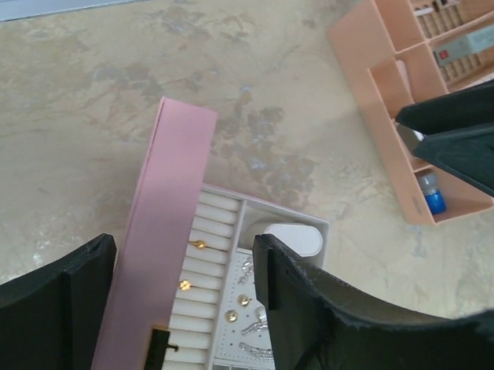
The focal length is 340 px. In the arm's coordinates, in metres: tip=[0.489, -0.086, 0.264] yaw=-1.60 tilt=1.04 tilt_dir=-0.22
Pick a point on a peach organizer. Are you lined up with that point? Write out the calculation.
Peach organizer: pixel (371, 56)
Spot straight below the gripper: (188, 241)
Offset right in the picture ~ 0.307 m
Offset up in the picture ~ 0.257 m
Picture right, in the arm's axes = (cos(yaw), sin(yaw)) = (cos(-1.60), sin(-1.60)) = (-0.029, -1.000)
Picture up, in the arm's axes = (-sin(yaw), cos(yaw)) = (1.000, -0.029)
Move = offset right * picture right + offset up * picture up = 0.307 * (-0.029, -1.000) + 0.257 * (1.000, -0.029) = (0.248, -0.314) m
Target = tip + move = (0.489, -0.086) + (0.248, -0.314) = (0.737, -0.400) m
Length of the move = sqrt(0.248**2 + (-0.314)**2) = 0.400 m
Lined up (within 0.02 m)? 0.400 >= 0.02, so no
